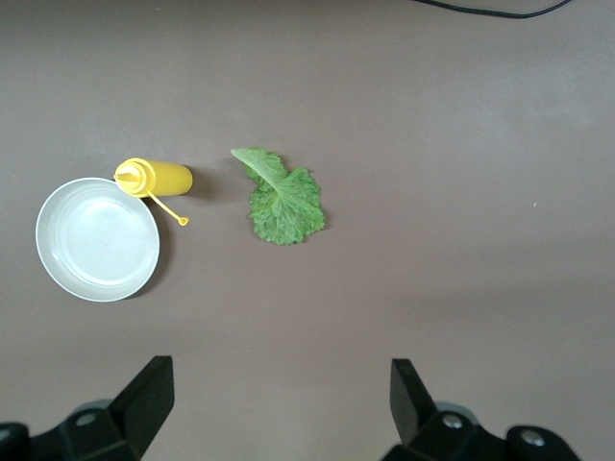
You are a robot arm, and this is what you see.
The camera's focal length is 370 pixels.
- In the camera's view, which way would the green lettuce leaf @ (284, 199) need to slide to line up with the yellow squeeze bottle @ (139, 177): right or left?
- left
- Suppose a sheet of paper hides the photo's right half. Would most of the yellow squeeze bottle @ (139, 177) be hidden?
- no
